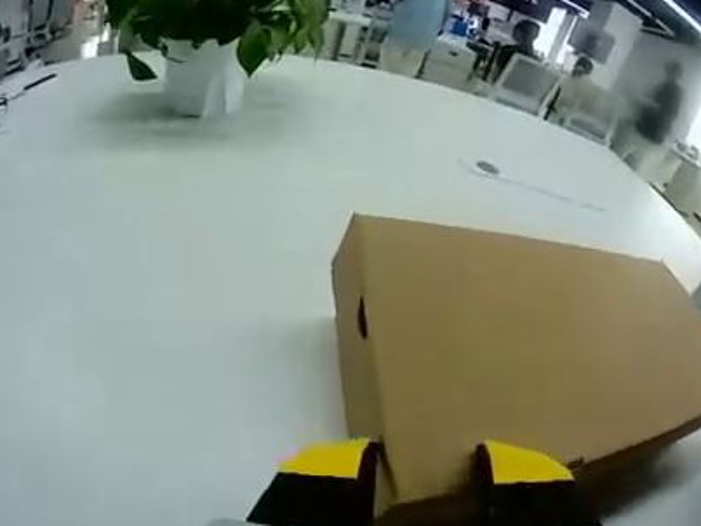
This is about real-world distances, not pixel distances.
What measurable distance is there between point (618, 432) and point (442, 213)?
324 millimetres

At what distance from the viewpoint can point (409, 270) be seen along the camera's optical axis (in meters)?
0.171

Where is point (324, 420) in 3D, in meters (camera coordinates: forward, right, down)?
(0.209, -0.019, 0.095)

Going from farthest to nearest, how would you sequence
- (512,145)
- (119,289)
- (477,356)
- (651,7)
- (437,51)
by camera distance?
(651,7), (437,51), (512,145), (119,289), (477,356)

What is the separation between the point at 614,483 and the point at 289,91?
0.766 m

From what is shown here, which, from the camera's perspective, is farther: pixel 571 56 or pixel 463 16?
pixel 463 16

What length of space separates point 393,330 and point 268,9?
497mm

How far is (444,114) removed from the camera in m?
0.735

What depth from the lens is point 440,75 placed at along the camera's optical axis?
103.83 inches

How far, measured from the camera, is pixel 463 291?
0.544 feet

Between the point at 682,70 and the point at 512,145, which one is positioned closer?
the point at 512,145

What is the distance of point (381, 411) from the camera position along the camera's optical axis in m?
0.120

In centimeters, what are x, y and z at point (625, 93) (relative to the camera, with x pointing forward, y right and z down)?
(367.8, 371.4, -250.4)

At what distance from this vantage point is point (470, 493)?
0.328 ft

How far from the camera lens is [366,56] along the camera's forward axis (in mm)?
2650

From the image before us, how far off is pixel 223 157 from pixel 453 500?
43.4 centimetres

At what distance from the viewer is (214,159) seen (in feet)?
1.384

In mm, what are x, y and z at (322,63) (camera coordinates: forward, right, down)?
(909, -100, -546)

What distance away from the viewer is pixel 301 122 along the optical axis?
54.8 centimetres

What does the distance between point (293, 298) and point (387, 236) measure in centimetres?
11.9

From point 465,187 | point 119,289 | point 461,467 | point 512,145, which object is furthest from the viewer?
point 512,145

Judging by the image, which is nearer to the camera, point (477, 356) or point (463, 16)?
point (477, 356)

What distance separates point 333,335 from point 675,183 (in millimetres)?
4764
